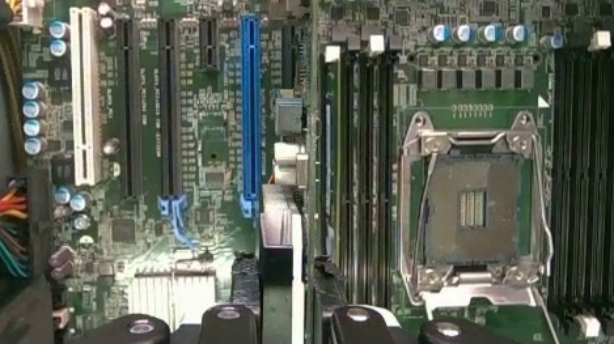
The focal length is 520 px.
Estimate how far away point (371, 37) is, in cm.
24.6
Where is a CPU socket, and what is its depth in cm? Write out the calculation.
Pixel: (474, 223)
Opposite edges: (475, 130), (475, 297)
Span in the image = 297 - 130 = 167 px
Physical span ≈ 8.7 cm
Depth = focal length * physical span / span in the image = 520 * 8.7 / 167 = 27.1 cm
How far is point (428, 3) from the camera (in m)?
0.264
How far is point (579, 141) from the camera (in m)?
0.267
